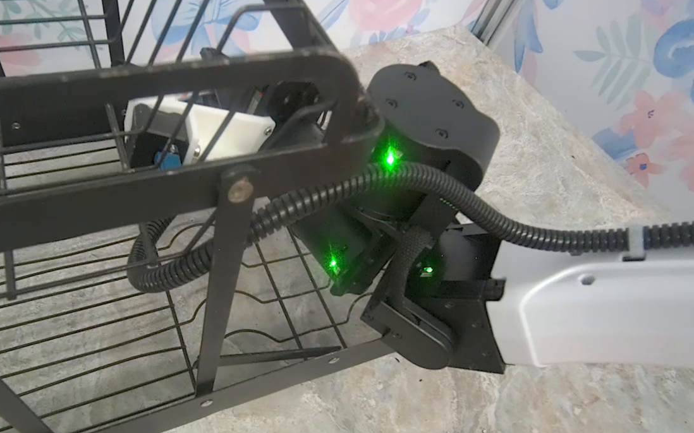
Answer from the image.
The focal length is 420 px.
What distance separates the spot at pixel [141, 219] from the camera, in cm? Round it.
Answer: 12 cm
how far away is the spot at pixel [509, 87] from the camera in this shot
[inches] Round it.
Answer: 29 in
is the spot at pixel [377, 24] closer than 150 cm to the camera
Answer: yes
